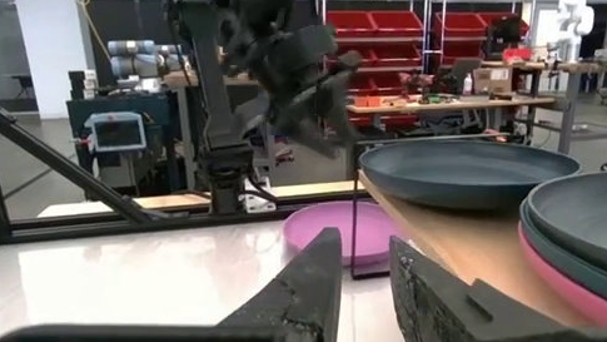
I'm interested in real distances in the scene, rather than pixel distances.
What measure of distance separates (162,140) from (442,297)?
2.838 metres

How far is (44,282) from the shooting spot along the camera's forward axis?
0.542 metres

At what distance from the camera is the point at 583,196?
0.267 meters

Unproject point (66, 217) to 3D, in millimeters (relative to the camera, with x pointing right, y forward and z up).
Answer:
(-405, 706, -80)

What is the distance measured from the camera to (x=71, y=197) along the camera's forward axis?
3.255m

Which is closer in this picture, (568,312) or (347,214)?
(568,312)

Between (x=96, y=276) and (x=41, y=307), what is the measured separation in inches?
2.95

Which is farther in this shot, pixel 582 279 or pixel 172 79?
pixel 172 79

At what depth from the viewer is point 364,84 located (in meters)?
3.584

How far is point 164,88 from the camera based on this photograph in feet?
8.638

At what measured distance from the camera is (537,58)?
332.1 cm

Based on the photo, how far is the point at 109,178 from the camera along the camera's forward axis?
273.6cm

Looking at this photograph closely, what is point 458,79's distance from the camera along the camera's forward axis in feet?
10.991

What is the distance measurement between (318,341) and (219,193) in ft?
2.148

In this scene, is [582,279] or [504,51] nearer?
[582,279]

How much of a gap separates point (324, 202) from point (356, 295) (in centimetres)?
28.5

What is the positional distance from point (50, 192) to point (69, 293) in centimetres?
334.7

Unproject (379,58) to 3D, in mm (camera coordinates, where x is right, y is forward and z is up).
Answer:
(682, 3576, 1002)

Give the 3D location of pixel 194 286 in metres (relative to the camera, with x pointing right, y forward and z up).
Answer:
(-0.140, 0.526, -0.149)

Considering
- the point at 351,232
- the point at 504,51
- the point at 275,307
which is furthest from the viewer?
the point at 504,51

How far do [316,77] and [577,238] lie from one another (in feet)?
1.015

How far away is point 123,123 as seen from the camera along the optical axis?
2.501 m

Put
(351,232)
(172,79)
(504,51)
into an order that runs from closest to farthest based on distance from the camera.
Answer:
(351,232) < (172,79) < (504,51)
